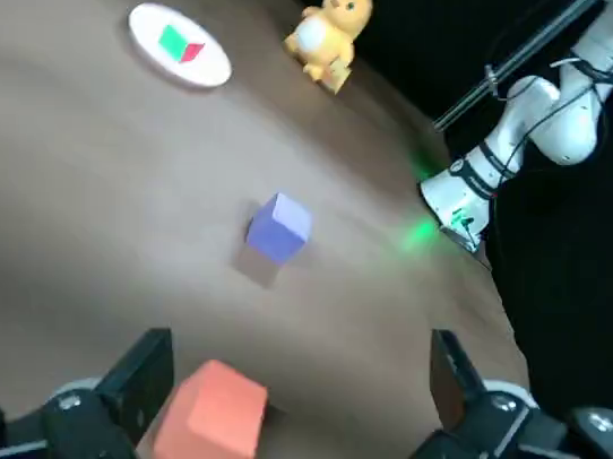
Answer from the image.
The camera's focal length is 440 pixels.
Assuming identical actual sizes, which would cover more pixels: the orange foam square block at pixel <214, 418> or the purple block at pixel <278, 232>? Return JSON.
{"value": "the orange foam square block"}
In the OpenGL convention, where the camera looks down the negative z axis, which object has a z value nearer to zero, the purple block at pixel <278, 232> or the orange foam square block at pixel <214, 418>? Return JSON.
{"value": "the orange foam square block"}
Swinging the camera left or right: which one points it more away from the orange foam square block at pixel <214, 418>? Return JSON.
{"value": "right"}
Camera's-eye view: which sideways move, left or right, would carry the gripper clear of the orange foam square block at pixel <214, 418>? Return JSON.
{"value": "right"}
